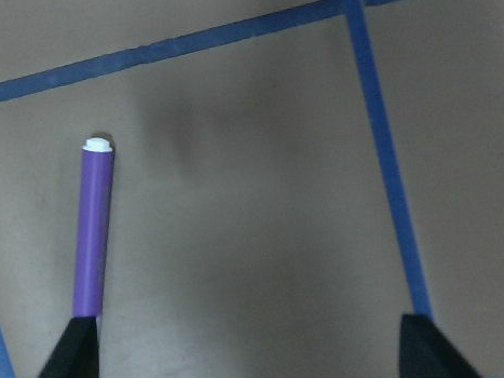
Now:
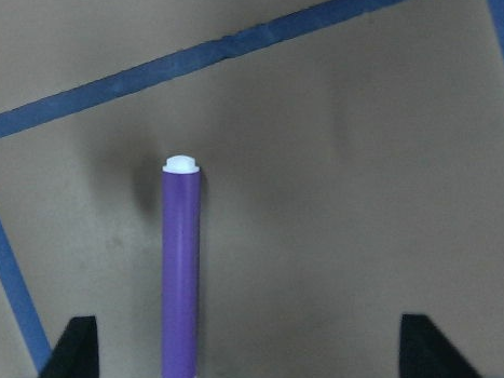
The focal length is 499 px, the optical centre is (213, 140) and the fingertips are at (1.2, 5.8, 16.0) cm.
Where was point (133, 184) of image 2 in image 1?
[60, 157]
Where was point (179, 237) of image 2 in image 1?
[91, 202]
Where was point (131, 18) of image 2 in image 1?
[67, 27]
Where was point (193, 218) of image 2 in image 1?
[105, 188]
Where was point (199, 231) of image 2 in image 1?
[110, 199]
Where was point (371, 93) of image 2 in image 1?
[255, 99]
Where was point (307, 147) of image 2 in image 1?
[202, 138]
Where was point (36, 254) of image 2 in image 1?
out of view
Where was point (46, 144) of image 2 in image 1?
out of view
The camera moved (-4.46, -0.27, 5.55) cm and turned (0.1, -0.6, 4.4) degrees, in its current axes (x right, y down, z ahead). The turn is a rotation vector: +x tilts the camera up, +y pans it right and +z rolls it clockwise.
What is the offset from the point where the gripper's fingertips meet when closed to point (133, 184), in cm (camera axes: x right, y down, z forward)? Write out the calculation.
Same point in image 1: (60, 157)
Lens distortion: small
Without the rotation = (60, 157) rotated by (-0.1, 0.6, -4.4) degrees = (67, 169)
Parallax in x = 67 - 133 = -66 px
Pixels from centre = 67 - 213 = -146 px
Depth = (focal length * move right - pixels from centre * move ahead) / parallax = (499 * (-4.46) - (-146) * 5.55) / (-66) = (-2225.54 - (-810.3)) / (-66) = -1415.24 / (-66) = 21.4 cm
Right of the camera = (x - centre x) * depth / focal length = (133 - 213) * 21.4 / 499 = -3.4 cm
Down from the camera = (y - centre y) * depth / focal length = (184 - 140) * 21.4 / 499 = 1.9 cm
From the fingertips = (right, down, depth) - fingertips = (-3.4, 1.9, 21.4) - (1.2, 5.8, 16.0) = (-4.6, -3.9, 5.4) cm
Between the fingers? no
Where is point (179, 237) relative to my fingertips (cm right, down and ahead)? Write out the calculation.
Same point in image 1: (91, 202)
Lens distortion: small
Without the rotation = (91, 202) rotated by (-0.1, 0.6, -4.4) degrees = (102, 212)
Parallax in x = 102 - 179 = -77 px
Pixels from centre = 102 - 213 = -111 px
Depth = (focal length * move right - pixels from centre * move ahead) / parallax = (499 * (-4.46) - (-111) * 5.55) / (-77) = (-2225.54 - (-616.05)) / (-77) = -1609.49 / (-77) = 20.9 cm
Right of the camera = (x - centre x) * depth / focal length = (179 - 213) * 20.9 / 499 = -1.4 cm
Down from the camera = (y - centre y) * depth / focal length = (237 - 140) * 20.9 / 499 = 4.1 cm
From the fingertips = (right, down, depth) - fingertips = (-1.4, 4.1, 20.9) - (1.2, 5.8, 16.0) = (-2.6, -1.7, 4.9) cm
Between the fingers? no
